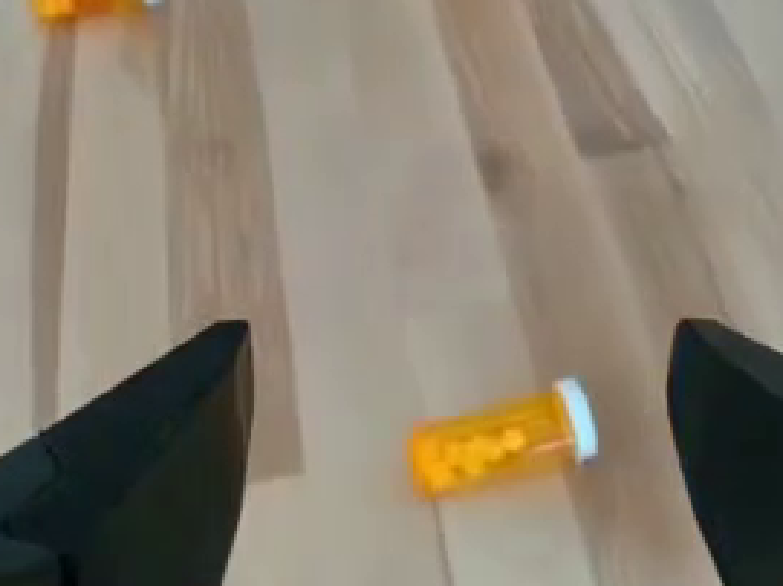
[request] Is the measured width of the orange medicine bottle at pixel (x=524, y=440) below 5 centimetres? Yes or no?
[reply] yes
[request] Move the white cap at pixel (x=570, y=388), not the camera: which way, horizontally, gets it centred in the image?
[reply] left
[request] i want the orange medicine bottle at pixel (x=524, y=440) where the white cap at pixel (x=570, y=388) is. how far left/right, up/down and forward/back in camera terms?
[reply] right 1.6 centimetres, then up 1.7 centimetres, then forward 0.1 centimetres
